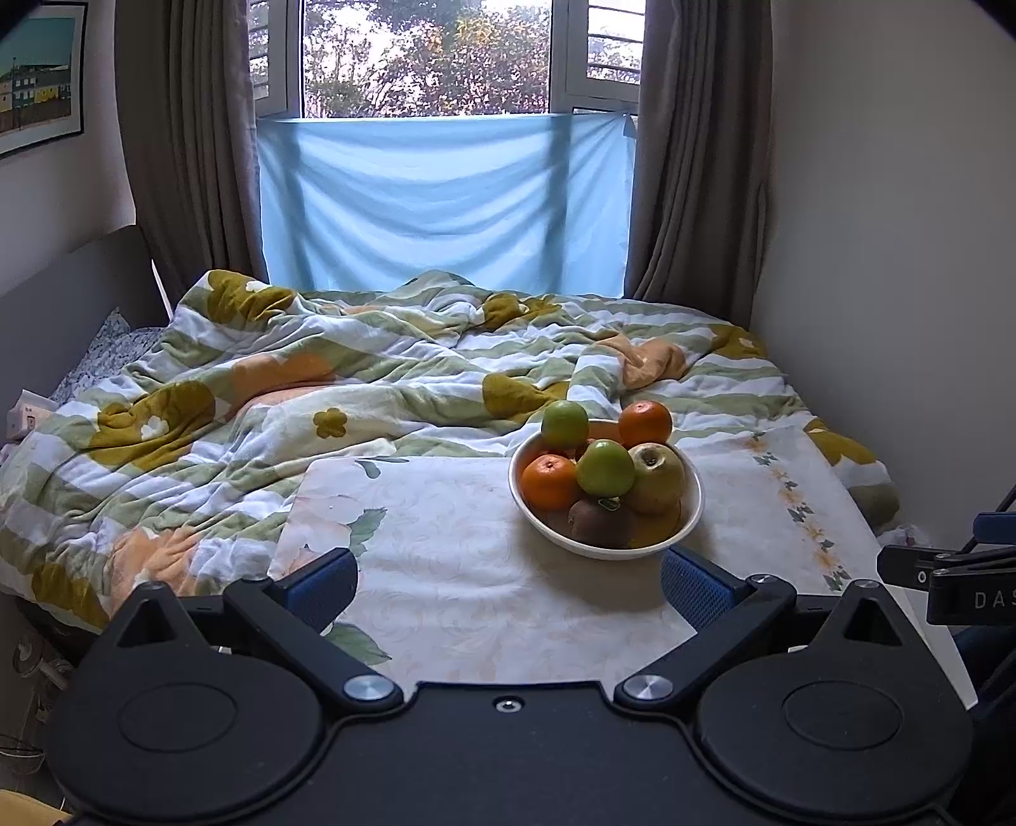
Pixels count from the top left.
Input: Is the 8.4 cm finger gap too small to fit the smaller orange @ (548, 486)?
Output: no
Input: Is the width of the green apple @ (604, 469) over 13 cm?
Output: no
